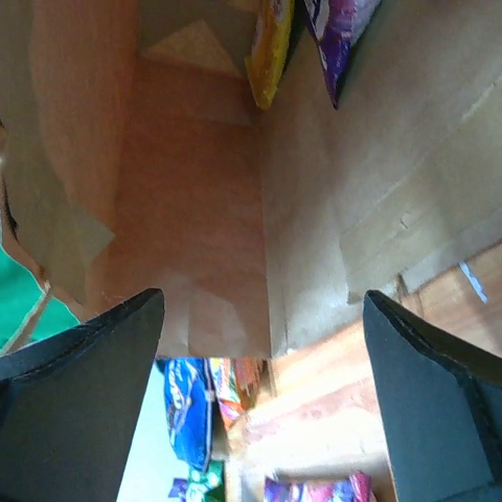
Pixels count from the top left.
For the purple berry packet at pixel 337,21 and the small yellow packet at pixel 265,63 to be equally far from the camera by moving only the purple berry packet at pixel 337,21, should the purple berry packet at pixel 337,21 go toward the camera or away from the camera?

away from the camera

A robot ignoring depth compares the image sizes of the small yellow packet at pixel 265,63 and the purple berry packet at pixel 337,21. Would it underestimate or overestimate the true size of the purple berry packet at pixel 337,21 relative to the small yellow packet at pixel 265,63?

overestimate

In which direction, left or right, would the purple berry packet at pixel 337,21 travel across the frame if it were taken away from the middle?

right

